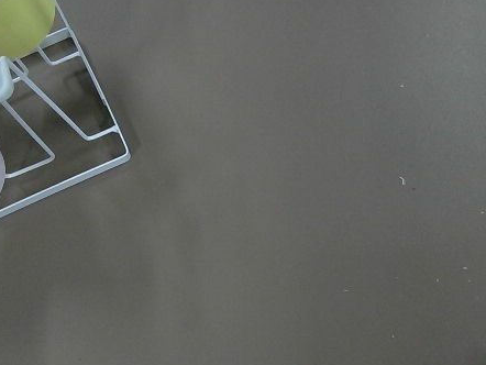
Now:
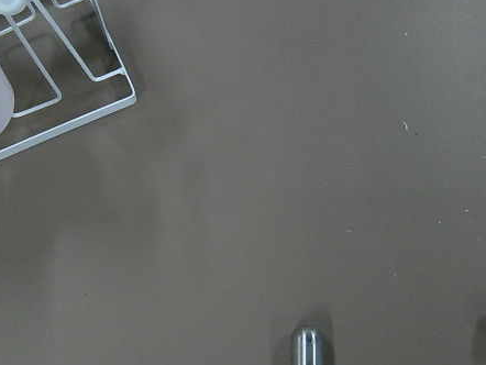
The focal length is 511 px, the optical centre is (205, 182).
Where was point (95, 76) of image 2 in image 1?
[87, 135]
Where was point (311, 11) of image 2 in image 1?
[306, 63]
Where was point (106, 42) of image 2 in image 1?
[98, 99]
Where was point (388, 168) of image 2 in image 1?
[385, 225]
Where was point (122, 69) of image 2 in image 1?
[115, 127]
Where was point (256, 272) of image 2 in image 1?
[252, 334]
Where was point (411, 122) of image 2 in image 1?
[408, 177]
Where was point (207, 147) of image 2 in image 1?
[201, 205]
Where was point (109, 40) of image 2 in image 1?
[101, 97]
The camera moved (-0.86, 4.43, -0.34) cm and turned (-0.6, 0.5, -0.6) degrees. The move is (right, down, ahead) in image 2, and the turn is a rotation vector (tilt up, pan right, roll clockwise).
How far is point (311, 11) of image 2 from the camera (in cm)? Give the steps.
In image 1: (306, 63)
Lens distortion: small
Corrected for the turn = (306, 63) rotated by (0.6, -0.5, 0.6) degrees = (303, 59)
Disparity in y = 59 − 11 = 48 px
Pixels from centre = 59 − 182 = -123 px
Depth = (focal length × move down − pixels from centre × move ahead) ÷ disparity = (511 × 4.43 − (-123) × (-0.34)) ÷ 48 = (2263.73 − 41.82) ÷ 48 = 2221.91 ÷ 48 = 46.3 cm
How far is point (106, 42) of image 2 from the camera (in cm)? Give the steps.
In image 1: (98, 99)
Lens distortion: small
Corrected for the turn = (98, 99) rotated by (0.6, -0.5, 0.6) degrees = (94, 92)
Disparity in y = 92 − 42 = 50 px
Pixels from centre = 92 − 182 = -90 px
Depth = (focal length × move down − pixels from centre × move ahead) ÷ disparity = (511 × 4.43 − (-90) × (-0.34)) ÷ 50 = (2263.73 − 30.6) ÷ 50 = 2233.13 ÷ 50 = 44.7 cm
